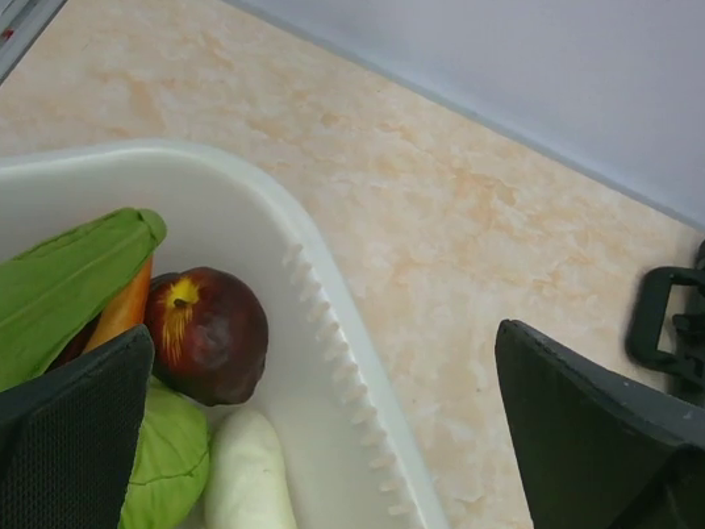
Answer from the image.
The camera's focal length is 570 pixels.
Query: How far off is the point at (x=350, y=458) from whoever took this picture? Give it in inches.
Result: 12.0 in.
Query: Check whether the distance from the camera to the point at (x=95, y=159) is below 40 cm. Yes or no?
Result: Yes.
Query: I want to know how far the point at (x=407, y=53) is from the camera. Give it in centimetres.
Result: 62.1 cm.
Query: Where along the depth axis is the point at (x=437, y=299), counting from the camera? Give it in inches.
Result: 20.3 in.
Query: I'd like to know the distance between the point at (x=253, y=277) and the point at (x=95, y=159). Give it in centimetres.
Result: 10.7 cm.
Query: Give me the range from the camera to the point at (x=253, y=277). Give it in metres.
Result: 0.333 m.
